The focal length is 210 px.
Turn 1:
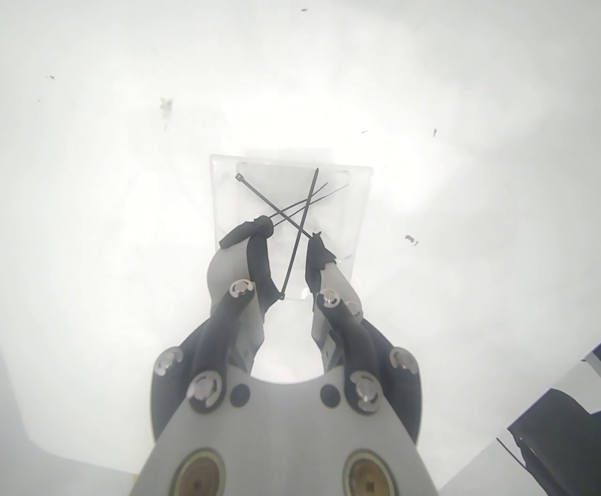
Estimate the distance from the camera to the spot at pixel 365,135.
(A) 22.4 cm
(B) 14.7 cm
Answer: (B) 14.7 cm
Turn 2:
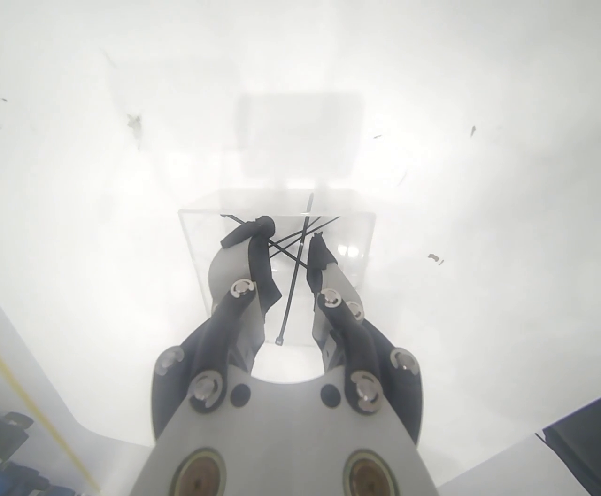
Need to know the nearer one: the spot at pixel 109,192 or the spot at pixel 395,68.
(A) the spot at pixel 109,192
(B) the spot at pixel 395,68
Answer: (B) the spot at pixel 395,68
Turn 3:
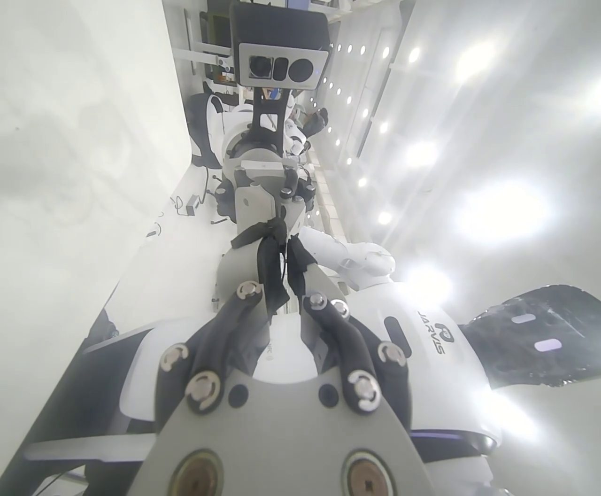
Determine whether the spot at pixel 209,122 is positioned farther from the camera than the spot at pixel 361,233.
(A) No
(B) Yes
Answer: (A) No
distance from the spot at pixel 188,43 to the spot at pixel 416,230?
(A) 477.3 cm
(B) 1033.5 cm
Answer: (A) 477.3 cm
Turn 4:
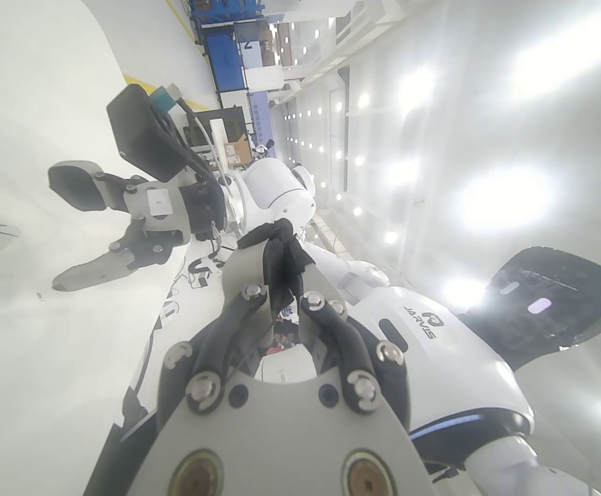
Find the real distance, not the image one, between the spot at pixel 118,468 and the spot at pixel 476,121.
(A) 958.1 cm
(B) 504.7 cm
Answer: (B) 504.7 cm
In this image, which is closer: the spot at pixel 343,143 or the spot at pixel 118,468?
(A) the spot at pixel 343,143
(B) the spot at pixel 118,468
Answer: (B) the spot at pixel 118,468
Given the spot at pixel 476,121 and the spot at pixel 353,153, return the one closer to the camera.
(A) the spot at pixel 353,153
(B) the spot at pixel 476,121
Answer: (B) the spot at pixel 476,121
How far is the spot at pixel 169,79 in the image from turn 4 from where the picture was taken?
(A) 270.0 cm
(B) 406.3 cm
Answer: (A) 270.0 cm
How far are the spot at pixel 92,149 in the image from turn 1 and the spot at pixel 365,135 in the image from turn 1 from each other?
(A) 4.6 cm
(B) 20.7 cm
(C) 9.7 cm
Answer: (B) 20.7 cm
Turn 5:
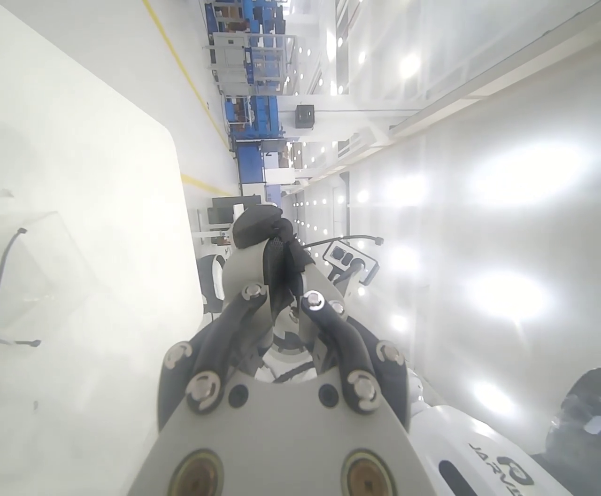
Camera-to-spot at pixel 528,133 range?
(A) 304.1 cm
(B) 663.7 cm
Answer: (A) 304.1 cm
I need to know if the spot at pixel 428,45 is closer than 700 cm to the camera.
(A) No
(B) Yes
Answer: (B) Yes
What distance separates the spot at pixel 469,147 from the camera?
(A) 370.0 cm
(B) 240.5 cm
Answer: (A) 370.0 cm
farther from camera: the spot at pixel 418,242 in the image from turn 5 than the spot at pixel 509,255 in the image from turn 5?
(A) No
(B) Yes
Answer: (B) Yes
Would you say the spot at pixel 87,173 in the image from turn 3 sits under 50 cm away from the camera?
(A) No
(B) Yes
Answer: (B) Yes
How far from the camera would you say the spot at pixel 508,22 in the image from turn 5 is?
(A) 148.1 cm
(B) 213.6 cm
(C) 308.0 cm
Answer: (C) 308.0 cm
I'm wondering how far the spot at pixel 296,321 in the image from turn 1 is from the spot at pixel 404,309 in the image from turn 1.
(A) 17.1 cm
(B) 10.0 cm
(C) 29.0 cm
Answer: (B) 10.0 cm
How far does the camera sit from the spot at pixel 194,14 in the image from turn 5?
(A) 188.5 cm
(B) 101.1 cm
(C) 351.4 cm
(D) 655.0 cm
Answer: (C) 351.4 cm
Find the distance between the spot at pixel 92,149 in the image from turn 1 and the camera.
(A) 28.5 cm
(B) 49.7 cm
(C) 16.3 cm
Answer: (C) 16.3 cm
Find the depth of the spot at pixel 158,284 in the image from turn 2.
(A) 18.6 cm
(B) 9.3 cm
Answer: (A) 18.6 cm
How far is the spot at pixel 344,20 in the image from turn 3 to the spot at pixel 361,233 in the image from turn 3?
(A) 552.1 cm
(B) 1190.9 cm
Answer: (A) 552.1 cm
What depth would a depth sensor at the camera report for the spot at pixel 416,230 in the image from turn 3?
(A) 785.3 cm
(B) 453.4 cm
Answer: (B) 453.4 cm
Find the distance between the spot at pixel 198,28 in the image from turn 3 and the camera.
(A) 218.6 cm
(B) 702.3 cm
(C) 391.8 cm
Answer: (A) 218.6 cm
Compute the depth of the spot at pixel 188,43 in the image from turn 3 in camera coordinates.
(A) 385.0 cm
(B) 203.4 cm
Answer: (B) 203.4 cm
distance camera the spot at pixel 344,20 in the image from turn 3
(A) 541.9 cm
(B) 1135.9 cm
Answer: (A) 541.9 cm
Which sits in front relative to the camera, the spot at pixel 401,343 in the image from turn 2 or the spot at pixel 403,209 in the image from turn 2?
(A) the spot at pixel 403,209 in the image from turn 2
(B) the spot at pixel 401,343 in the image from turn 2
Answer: (A) the spot at pixel 403,209 in the image from turn 2
